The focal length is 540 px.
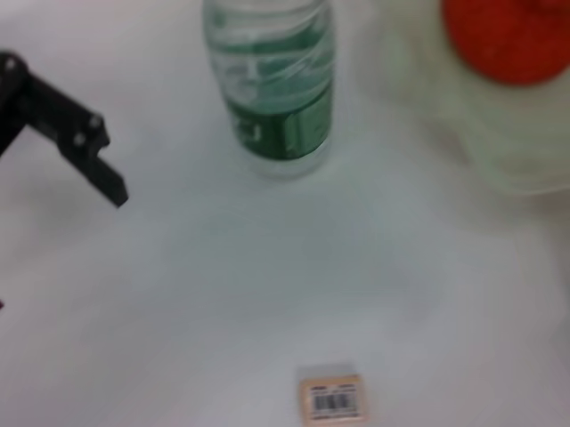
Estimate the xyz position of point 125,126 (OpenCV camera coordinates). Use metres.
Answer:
(-0.106, -0.056, 0.346)

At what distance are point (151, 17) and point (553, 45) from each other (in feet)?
0.849

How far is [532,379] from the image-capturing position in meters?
0.279

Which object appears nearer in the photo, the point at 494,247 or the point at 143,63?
the point at 494,247

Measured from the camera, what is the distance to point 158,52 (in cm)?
36.7

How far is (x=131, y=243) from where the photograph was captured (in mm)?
316

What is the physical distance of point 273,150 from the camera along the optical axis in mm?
287

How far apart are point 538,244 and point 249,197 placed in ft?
0.548

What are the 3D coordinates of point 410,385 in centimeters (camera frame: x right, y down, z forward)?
(6.1, 8.8, 28.0)

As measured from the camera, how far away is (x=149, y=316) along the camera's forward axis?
11.80 inches

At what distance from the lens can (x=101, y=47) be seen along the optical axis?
0.371m

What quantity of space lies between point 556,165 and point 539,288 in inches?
3.01

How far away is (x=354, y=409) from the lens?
0.904 feet

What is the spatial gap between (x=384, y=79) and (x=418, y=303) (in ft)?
0.484

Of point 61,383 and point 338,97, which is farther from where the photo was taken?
point 338,97

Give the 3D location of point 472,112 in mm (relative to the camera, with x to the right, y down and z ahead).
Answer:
(112, -63, 334)

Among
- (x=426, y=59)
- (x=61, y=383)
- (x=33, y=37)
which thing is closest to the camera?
(x=61, y=383)

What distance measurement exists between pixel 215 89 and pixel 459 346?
0.709 ft

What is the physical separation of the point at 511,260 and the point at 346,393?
11.9 centimetres

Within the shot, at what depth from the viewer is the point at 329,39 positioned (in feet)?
0.787

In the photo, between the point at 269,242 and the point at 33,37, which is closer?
the point at 269,242

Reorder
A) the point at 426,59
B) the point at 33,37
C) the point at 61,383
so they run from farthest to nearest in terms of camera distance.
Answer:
the point at 33,37 > the point at 426,59 > the point at 61,383

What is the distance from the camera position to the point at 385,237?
1.020 feet
